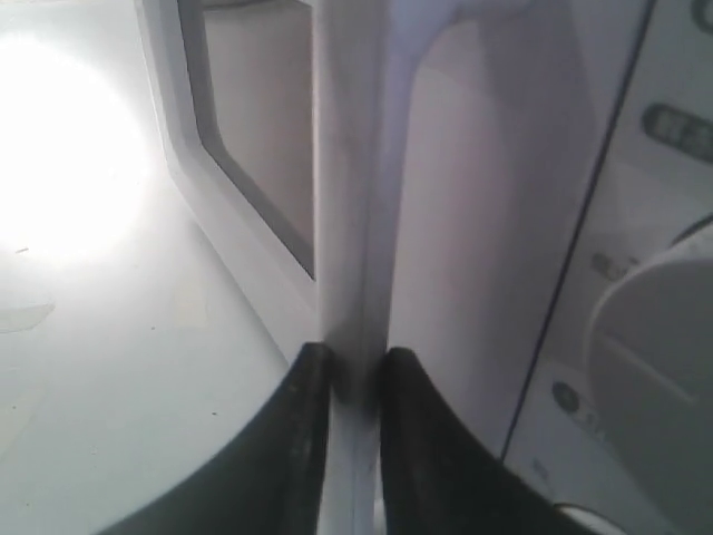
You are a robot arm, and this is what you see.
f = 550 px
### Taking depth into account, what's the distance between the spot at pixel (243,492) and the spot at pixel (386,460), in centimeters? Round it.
4 centimeters

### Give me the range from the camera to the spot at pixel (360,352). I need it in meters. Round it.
0.11 meters

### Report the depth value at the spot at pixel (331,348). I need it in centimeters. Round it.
11 centimeters

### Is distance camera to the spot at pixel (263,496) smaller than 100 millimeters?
Yes

